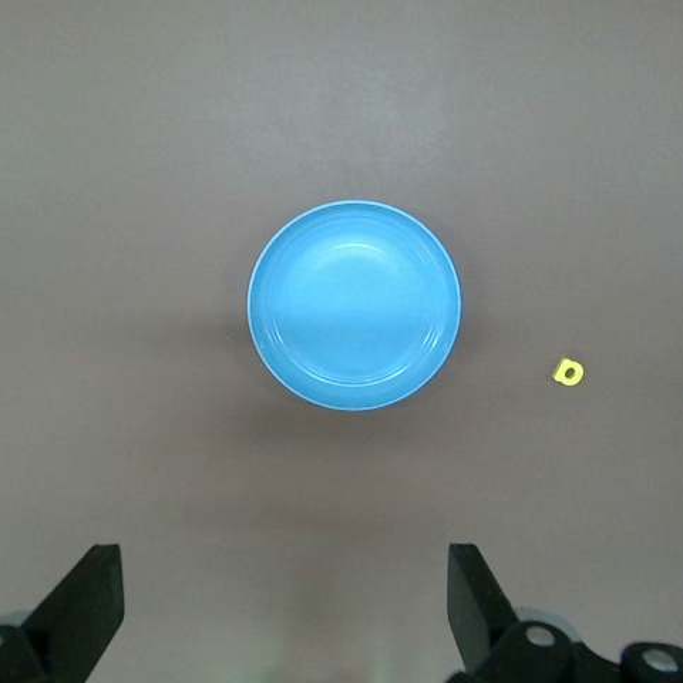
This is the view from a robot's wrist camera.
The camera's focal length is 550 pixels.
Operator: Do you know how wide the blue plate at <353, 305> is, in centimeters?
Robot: That'd be about 19.8 cm.
